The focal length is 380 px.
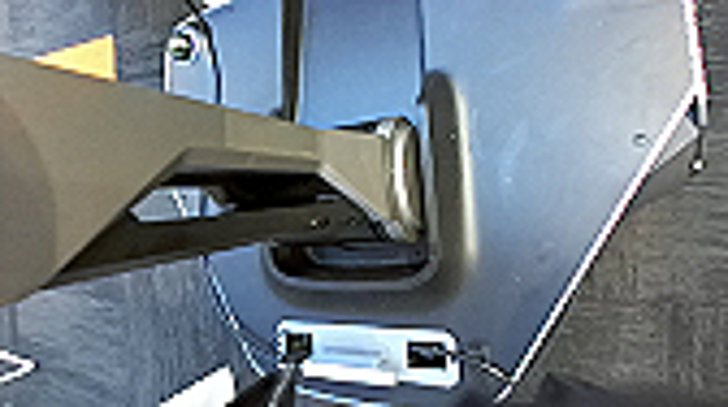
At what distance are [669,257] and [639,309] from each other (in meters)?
0.088

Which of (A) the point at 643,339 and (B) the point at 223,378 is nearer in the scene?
(A) the point at 643,339

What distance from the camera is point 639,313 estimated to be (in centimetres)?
56.3

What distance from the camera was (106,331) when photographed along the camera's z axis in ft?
3.666

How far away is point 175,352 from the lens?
0.997 m

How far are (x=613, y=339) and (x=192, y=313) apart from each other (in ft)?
2.939

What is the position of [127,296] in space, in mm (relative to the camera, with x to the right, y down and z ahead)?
(-638, 254, 1064)

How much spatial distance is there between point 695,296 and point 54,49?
1.658 m

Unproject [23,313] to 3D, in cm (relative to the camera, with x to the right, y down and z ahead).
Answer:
(-115.7, 37.6, 131.5)

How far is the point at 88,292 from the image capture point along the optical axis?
1.141 m

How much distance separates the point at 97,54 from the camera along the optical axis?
1.060 meters

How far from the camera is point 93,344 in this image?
1.150 m

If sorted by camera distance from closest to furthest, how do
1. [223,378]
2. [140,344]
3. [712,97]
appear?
[712,97] < [223,378] < [140,344]

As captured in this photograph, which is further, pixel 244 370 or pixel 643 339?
pixel 244 370

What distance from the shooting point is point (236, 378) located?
2.985 feet

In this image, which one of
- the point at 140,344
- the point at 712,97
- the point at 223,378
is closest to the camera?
the point at 712,97

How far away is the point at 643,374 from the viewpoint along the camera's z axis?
1.857ft

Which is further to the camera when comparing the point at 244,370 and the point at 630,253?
the point at 244,370

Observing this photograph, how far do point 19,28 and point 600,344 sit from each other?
1808 millimetres

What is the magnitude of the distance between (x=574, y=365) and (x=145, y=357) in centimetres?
105.1

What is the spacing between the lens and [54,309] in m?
1.230

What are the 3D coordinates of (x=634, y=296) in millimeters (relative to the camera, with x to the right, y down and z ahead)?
(422, 135, 563)

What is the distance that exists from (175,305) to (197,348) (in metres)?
0.125
